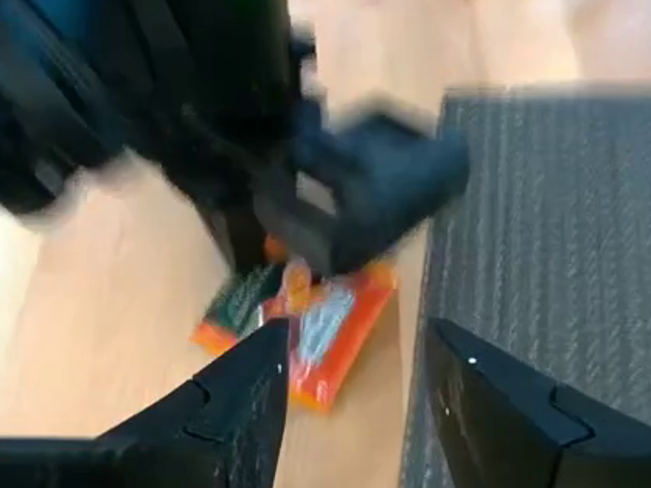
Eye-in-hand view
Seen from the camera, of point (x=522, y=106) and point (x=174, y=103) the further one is point (x=522, y=106).
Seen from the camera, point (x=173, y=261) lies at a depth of 25.9 centimeters.
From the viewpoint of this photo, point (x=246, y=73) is 14.6 centimeters away.
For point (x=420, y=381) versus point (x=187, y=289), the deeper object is point (x=187, y=289).
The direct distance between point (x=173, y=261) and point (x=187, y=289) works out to 1.9 centimeters.
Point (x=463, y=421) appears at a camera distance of 8.5 centimeters.
